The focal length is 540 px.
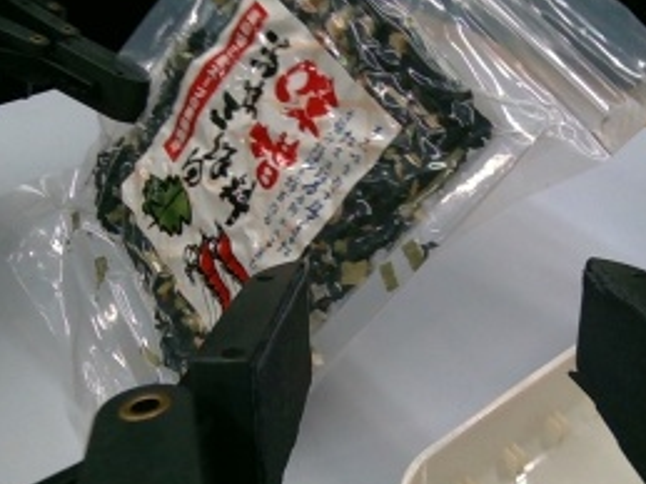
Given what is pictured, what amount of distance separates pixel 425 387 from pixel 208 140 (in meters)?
0.15

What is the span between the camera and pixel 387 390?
0.820ft

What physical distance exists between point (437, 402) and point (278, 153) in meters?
0.13

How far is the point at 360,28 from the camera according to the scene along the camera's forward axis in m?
0.22

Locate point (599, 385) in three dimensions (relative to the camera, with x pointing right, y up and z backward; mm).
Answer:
(48, -25, -87)

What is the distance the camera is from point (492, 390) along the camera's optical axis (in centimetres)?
24.8

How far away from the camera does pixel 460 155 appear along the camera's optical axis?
197 mm

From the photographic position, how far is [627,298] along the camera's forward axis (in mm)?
79

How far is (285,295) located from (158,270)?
7.29 inches

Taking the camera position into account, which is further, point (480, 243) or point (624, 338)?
point (480, 243)

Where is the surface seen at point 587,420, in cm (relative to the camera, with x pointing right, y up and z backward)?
(12.0, -8.1, -22.9)

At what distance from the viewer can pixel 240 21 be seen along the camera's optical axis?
242 millimetres

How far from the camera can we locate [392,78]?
0.21 m

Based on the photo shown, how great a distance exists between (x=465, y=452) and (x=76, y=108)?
19.12 inches

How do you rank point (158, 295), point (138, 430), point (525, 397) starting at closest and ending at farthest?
point (138, 430) < point (525, 397) < point (158, 295)

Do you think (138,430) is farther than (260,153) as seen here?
No

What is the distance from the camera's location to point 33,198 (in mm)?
435

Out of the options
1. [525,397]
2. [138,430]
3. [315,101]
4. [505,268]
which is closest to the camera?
[138,430]

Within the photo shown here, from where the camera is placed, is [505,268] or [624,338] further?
[505,268]

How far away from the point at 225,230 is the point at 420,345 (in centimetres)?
10.9

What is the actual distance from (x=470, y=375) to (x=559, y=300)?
7.2 centimetres

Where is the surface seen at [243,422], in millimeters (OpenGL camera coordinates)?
(-10, -24, -71)

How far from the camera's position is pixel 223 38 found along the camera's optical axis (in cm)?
24.6
